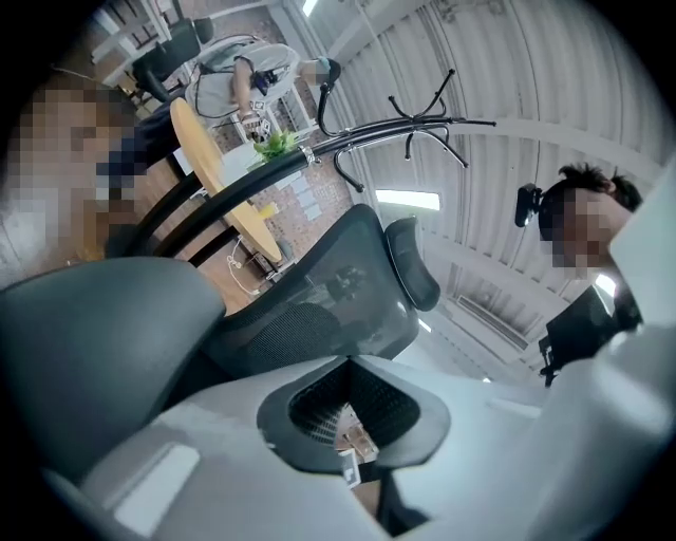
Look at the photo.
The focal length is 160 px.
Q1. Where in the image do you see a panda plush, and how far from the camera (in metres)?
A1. I'd need a view that shows the panda plush, and this one doesn't.

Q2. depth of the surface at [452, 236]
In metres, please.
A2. 2.02 meters

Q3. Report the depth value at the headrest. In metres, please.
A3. 0.51 meters

